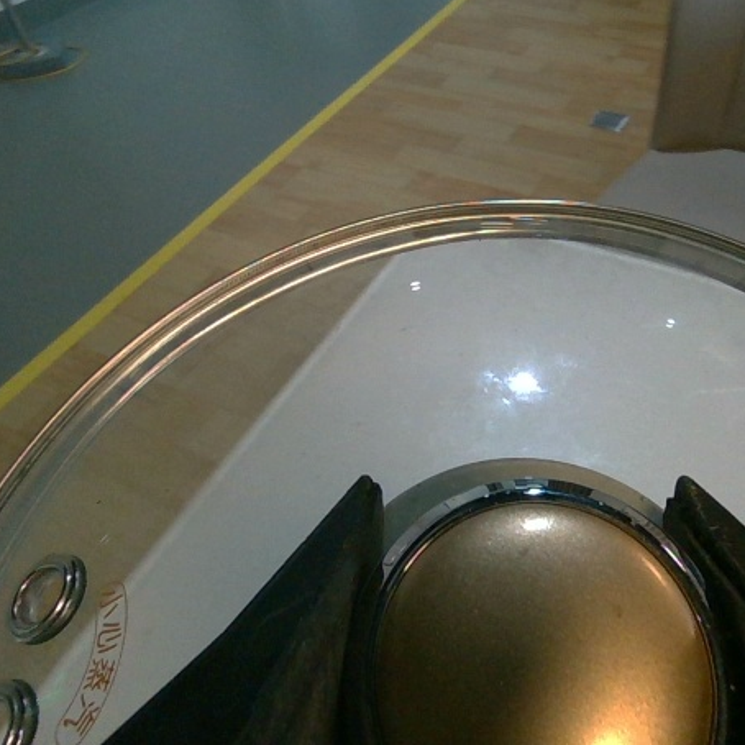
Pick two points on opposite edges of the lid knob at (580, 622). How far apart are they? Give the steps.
Real size ≈ 3.7 cm
Opposite edges: (381, 622), (701, 622)
Size in the image = 701 - 381 = 320 px
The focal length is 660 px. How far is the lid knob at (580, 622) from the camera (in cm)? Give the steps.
Depth = focal length × real size / size in the image = 660 × 3.7 / 320 = 7.6 cm
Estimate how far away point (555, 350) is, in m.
0.183
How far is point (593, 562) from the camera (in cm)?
7.9
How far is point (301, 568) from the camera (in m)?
0.074
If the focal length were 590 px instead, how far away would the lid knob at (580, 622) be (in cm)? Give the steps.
Depth = focal length × real size / size in the image = 590 × 3.7 / 320 = 6.8 cm
